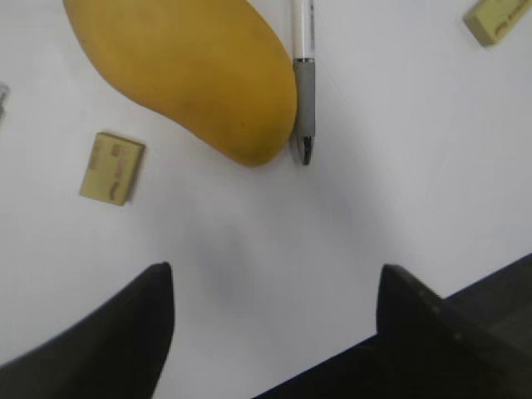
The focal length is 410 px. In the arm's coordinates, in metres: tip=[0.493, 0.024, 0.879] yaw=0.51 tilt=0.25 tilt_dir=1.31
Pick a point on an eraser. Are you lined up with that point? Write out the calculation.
Eraser: at (117, 155)
Where the gripper would land: (238, 206)
Offset right in the image: about -0.058 m
Offset up in the image: about 0.030 m
Image right, in the arm's axes = (cos(yaw), sin(yaw)) = (cos(0.51), sin(0.51)) = (0.873, 0.488)
Image up, in the arm's axes = (-sin(yaw), cos(yaw)) = (-0.488, 0.873)
Move = offset right * image right + offset up * image up = -0.058 * (0.873, 0.488) + 0.030 * (-0.488, 0.873) = (-0.065, -0.002) m
New position = tip + move = (0.493, 0.024) + (-0.065, -0.002) = (0.428, 0.022) m
Distance to move = sqrt((-0.065)^2 + (-0.002)^2) = 0.065 m
Lined up (within 0.02 m)? 0.065 >= 0.02, so no
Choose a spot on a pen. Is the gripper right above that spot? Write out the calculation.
Pen: at (300, 27)
Where the gripper would land: (238, 206)
Offset right in the image: about 0.032 m
Offset up in the image: about 0.091 m
Image right, in the arm's axes = (cos(yaw), sin(yaw)) = (cos(0.51), sin(0.51)) = (0.873, 0.488)
Image up, in the arm's axes = (-sin(yaw), cos(yaw)) = (-0.488, 0.873)
Move = offset right * image right + offset up * image up = 0.032 * (0.873, 0.488) + 0.091 * (-0.488, 0.873) = (-0.016, 0.095) m
New position = tip + move = (0.493, 0.024) + (-0.016, 0.095) = (0.477, 0.119) m
Distance to move = sqrt((-0.016)^2 + 0.095^2) = 0.096 m
Lined up (within 0.02 m)? 0.096 >= 0.02, so no
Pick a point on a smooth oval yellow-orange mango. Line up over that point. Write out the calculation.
Smooth oval yellow-orange mango: at (204, 62)
Where the gripper would land: (238, 206)
Offset right in the image: about -0.017 m
Offset up in the image: about 0.069 m
Image right, in the arm's axes = (cos(yaw), sin(yaw)) = (cos(0.51), sin(0.51)) = (0.873, 0.488)
Image up, in the arm's axes = (-sin(yaw), cos(yaw)) = (-0.488, 0.873)
Move = offset right * image right + offset up * image up = -0.017 * (0.873, 0.488) + 0.069 * (-0.488, 0.873) = (-0.049, 0.052) m
New position = tip + move = (0.493, 0.024) + (-0.049, 0.052) = (0.444, 0.076) m
Distance to move = sqrt((-0.049)^2 + 0.052^2) = 0.071 m
Lined up before moving (within 0.02 m)? 0.071 >= 0.02, so no
